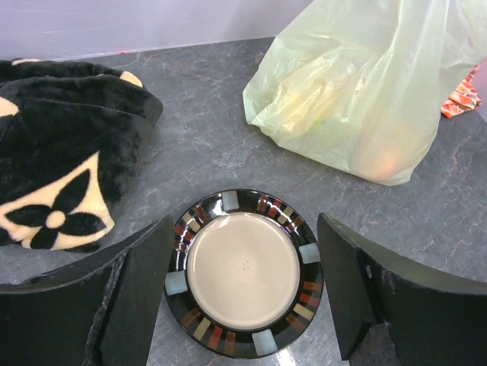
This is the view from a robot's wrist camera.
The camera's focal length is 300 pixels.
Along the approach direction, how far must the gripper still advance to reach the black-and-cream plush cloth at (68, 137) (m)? 0.191 metres
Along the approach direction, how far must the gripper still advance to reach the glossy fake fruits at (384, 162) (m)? 0.254 metres
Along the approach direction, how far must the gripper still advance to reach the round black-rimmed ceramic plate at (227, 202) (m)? 0.179 metres
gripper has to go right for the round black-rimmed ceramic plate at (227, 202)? No
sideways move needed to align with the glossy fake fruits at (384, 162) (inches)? Right: 8.8 inches
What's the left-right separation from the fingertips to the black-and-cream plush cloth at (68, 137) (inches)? Left: 8.5 inches
